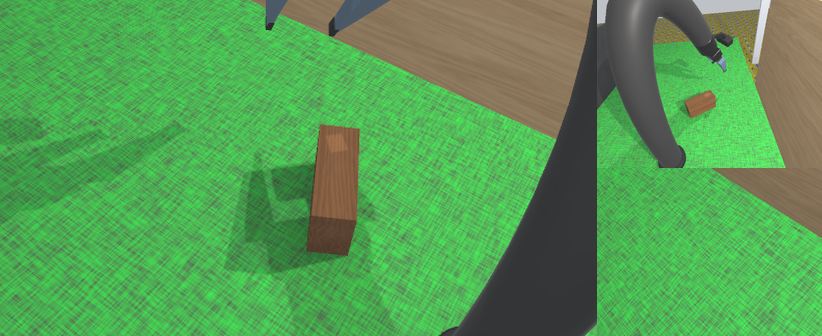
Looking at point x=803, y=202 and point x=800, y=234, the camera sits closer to point x=800, y=234.
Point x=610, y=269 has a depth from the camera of 329 millimetres.
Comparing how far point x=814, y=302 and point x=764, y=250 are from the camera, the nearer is point x=814, y=302.
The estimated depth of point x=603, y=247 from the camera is 352 millimetres.
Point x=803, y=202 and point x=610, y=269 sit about 568 millimetres from each other.
